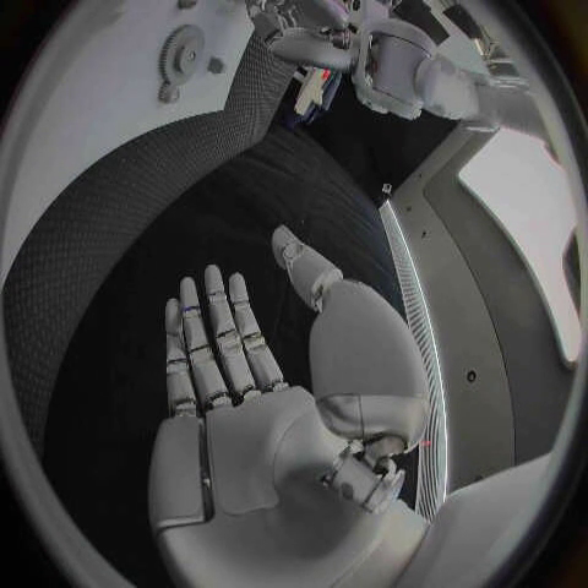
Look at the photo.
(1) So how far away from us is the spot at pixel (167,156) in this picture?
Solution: 177 millimeters.
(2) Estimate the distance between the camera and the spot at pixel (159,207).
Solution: 229 millimeters.
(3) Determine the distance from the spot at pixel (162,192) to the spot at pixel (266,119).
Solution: 461 millimeters.
